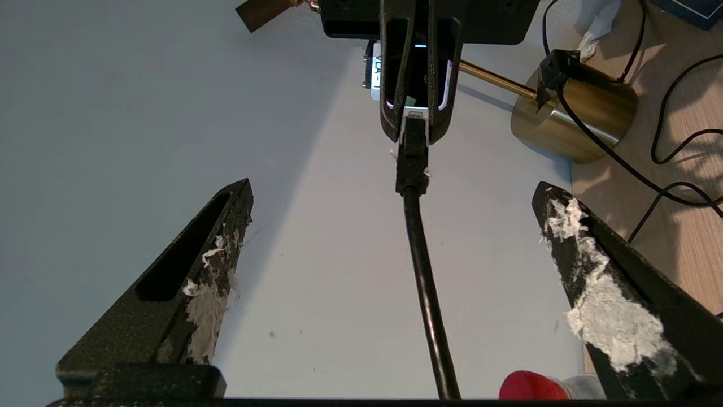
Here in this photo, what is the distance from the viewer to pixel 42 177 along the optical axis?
0.334 m

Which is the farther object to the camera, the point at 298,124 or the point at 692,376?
the point at 298,124

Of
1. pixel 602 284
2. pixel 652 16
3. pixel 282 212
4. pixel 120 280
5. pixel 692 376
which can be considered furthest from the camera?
pixel 652 16

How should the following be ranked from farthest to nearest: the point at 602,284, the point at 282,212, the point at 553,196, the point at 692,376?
the point at 282,212 → the point at 553,196 → the point at 602,284 → the point at 692,376

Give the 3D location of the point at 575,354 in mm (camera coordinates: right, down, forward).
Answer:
(229, 156, 390)

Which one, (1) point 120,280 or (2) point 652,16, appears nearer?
(1) point 120,280

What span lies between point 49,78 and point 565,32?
2.279 ft

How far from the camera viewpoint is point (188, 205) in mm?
353

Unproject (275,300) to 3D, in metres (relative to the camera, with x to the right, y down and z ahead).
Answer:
(-0.079, 0.083, 0.332)

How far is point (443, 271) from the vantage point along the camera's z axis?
391 mm

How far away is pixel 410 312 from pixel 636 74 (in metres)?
0.408

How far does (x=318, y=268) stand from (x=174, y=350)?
29.0 cm

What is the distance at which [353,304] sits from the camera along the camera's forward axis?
34.9 centimetres

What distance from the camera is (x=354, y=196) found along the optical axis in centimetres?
40.3

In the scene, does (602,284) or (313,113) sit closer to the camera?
(602,284)

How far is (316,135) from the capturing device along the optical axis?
0.427 metres

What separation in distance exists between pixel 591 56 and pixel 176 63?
0.574 metres

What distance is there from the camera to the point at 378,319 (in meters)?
0.349

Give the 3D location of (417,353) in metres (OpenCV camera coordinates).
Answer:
(0.052, 0.136, 0.344)

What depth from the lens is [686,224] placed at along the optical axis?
332 mm

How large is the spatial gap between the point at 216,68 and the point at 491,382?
0.457 m

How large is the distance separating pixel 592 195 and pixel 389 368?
0.331 meters

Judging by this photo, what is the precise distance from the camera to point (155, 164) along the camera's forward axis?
36.4cm
